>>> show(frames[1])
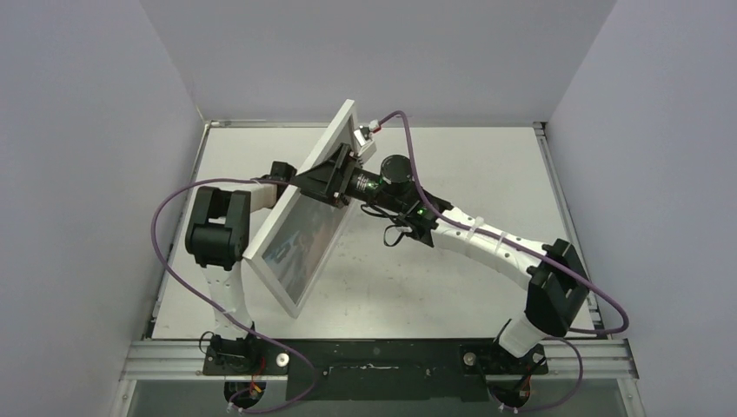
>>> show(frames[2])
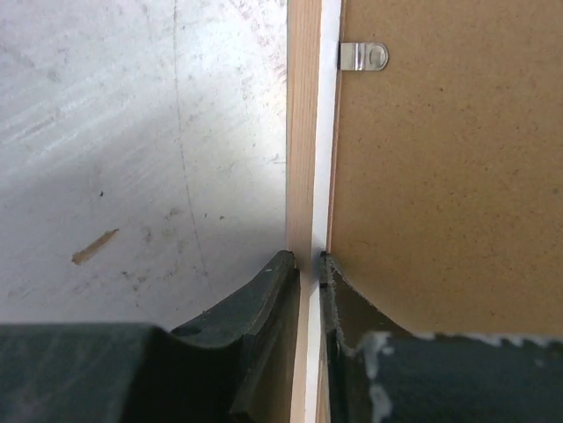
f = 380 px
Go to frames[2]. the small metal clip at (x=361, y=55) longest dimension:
0.017 m
